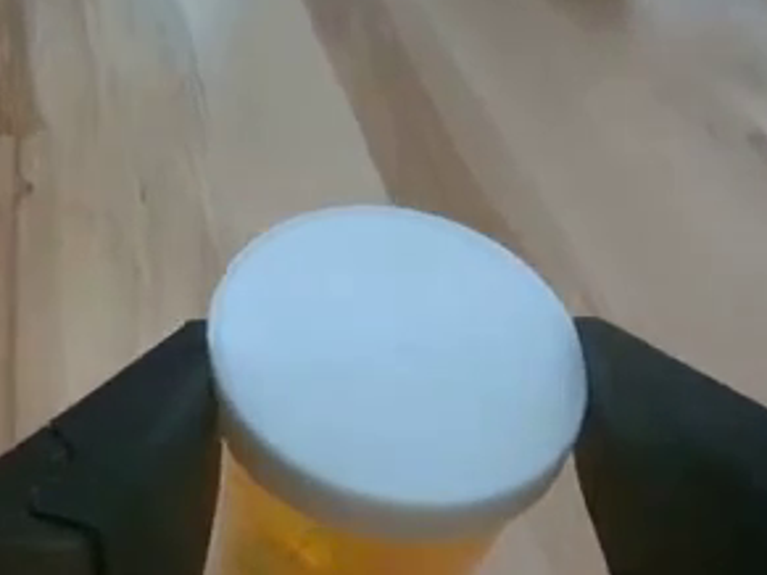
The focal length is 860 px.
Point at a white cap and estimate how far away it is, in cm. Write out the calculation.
Pixel: (391, 333)
Edge pixels: (214, 371), (583, 371)
Size in pixels = 583 − 214 = 369 px
True size ≈ 4.1 cm
Distance = focal length × true size / size in pixels = 860 × 4.1 / 369 = 9.6 cm
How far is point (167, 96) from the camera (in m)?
0.264
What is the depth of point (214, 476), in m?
0.094
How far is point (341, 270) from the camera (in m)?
0.103
